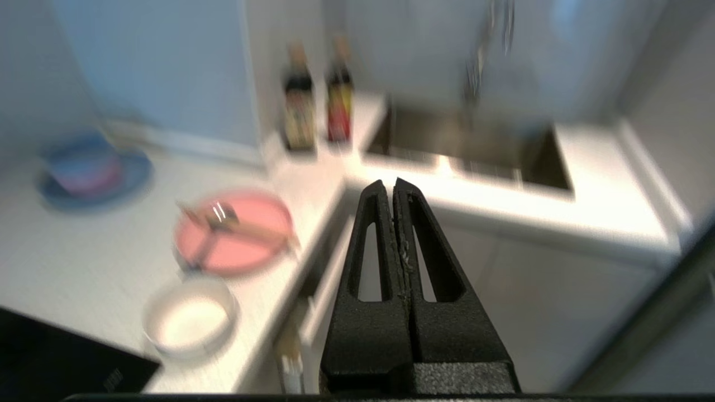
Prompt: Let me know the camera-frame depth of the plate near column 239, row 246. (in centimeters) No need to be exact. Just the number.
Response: 63

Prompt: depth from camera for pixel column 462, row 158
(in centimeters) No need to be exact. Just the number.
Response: 118

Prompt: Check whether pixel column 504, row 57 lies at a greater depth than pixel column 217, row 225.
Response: yes

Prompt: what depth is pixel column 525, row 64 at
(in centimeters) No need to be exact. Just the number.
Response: 108

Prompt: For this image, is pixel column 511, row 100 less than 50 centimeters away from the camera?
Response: no

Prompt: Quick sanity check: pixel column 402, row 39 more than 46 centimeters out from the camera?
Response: yes

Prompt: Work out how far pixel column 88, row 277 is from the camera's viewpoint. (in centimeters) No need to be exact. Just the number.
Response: 57

